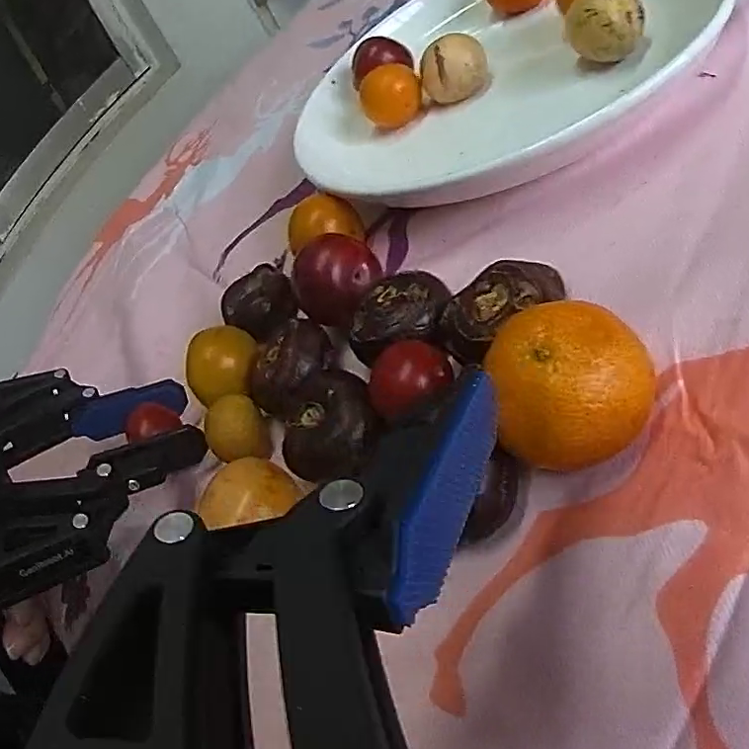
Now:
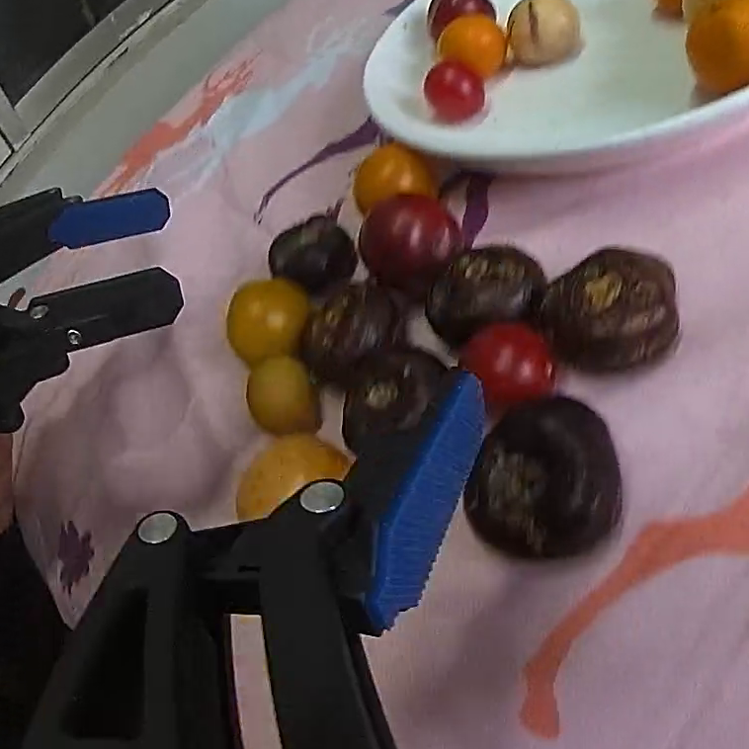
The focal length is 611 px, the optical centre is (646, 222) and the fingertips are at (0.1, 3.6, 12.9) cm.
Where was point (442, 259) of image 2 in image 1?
[361, 290]
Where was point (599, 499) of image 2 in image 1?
[503, 491]
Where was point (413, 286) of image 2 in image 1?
[339, 317]
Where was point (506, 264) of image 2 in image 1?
[413, 287]
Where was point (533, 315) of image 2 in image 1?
[436, 331]
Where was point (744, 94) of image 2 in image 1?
[622, 102]
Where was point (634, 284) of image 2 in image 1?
[519, 291]
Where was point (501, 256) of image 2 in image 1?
[409, 280]
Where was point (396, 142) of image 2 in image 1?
[322, 190]
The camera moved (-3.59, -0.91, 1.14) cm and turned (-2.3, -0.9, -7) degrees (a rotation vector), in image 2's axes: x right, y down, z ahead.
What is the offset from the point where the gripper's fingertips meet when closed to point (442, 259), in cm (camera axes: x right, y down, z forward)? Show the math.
Match in image 1: (361, 290)
Lens distortion: too large to triangulate
Estimated depth ≈ 20.7 cm
Right of the camera ≈ -7.2 cm
Down from the camera ≈ 1.3 cm
From the fingertips = (right, down, depth) − fingertips = (-7.2, 1.3, 20.7) − (0.1, 3.6, 12.9) = (-7.3, -2.3, 7.8) cm
If I closed now, would that point be between the fingertips? no
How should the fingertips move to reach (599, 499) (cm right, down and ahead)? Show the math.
Match in image 1: (503, 491)
Lens distortion: too large to triangulate
Estimated depth ≈ 13.7 cm
Right of the camera ≈ -1.1 cm
Down from the camera ≈ 6.7 cm
From the fingertips = (right, down, depth) − fingertips = (-1.1, 6.7, 13.7) − (0.1, 3.6, 12.9) = (-1.2, 3.1, 0.8) cm
If I closed now, would that point be between the fingertips? no
